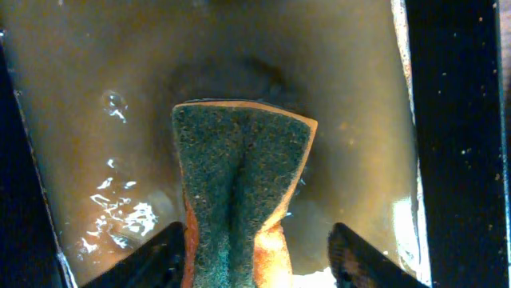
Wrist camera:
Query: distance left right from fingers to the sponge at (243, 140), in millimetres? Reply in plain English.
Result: It's 4 mm to the left.
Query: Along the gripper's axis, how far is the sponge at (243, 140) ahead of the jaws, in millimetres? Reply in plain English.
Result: Approx. 14 mm.
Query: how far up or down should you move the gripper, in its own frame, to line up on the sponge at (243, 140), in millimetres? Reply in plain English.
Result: It's 32 mm up in the gripper's frame.
